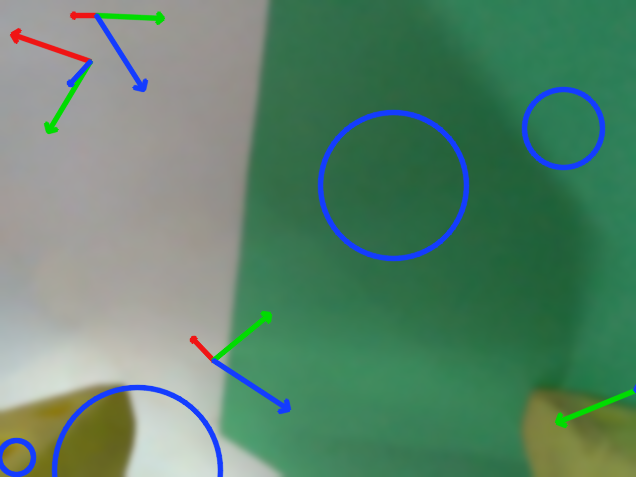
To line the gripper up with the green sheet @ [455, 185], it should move 2 centimetres to the right and 4 centimetres up.
